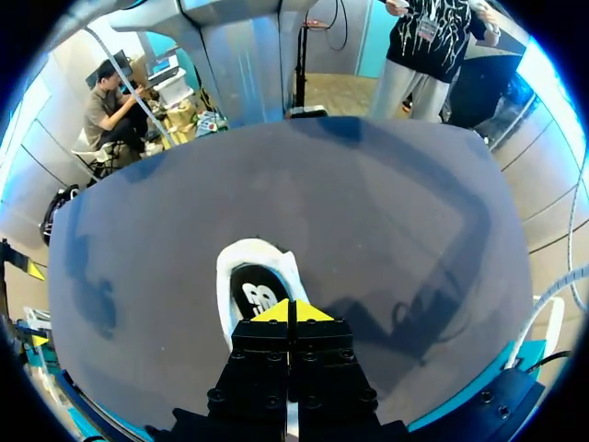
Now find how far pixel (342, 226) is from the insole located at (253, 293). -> It comes to 16.7 centimetres.
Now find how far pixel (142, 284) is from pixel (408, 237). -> It comes to 45.5 centimetres.
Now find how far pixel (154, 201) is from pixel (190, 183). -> It comes to 8.6 centimetres.
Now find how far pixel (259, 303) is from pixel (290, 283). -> It comes to 4.5 centimetres.
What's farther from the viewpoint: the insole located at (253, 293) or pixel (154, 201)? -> Farther: pixel (154, 201)
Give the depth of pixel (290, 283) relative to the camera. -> Pixel (290, 283) sits about 16.3 centimetres away.
